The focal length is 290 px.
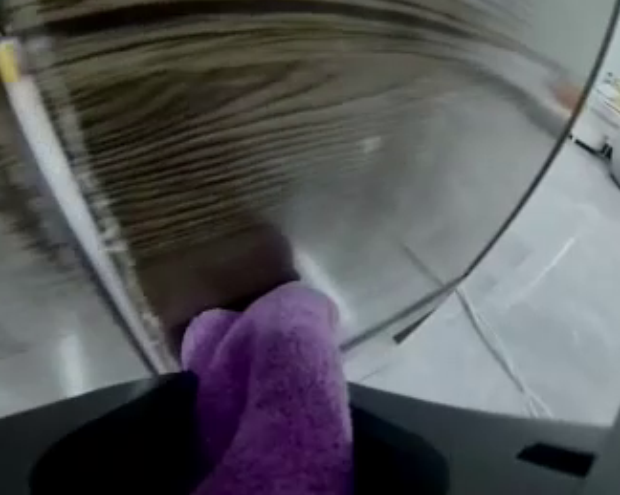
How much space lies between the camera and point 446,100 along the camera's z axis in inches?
3.66

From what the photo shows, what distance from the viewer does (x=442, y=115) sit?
9.8 centimetres

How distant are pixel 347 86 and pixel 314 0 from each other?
0.022 m

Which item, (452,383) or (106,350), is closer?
(106,350)

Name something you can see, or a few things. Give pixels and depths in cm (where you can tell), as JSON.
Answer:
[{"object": "wood-grain door", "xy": [238, 33], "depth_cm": 4.2}, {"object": "cloth", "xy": [270, 425]}]

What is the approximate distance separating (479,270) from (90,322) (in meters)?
0.819

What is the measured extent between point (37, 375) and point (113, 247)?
0.234 ft

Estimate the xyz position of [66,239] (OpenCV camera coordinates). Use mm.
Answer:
(-52, -1, 48)

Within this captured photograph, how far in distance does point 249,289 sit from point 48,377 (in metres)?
0.086

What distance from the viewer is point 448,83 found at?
0.286ft

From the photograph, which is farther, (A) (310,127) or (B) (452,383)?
(B) (452,383)

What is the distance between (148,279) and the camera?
72mm

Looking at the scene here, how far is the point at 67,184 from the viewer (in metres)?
0.041

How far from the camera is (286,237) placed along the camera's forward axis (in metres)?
0.094

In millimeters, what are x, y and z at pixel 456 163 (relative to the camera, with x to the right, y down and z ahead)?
(68, -37, 130)

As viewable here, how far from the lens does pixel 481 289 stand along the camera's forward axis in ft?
2.230

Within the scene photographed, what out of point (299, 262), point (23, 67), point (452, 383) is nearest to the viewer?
point (23, 67)

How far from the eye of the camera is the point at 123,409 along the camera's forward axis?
0.202 ft
